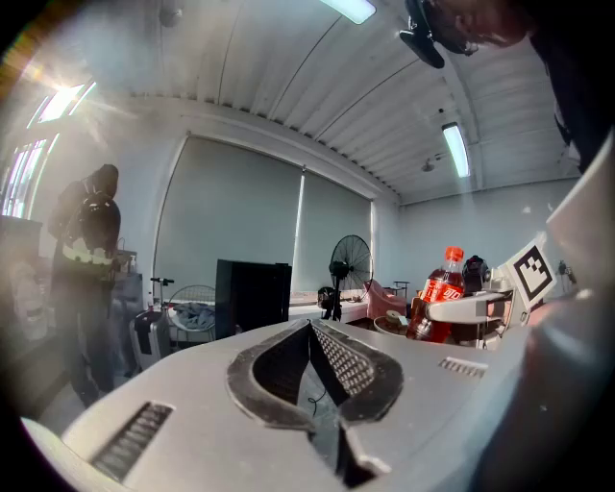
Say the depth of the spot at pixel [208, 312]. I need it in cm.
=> 116.8 centimeters
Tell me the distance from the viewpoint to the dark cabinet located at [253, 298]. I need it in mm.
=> 930 millimeters
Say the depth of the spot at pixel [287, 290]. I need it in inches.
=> 39.5 inches
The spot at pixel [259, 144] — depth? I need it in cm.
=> 169.9 centimeters
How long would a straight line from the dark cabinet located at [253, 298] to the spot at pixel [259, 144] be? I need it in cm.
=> 194.8 centimeters
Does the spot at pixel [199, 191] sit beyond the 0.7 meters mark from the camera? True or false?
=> True
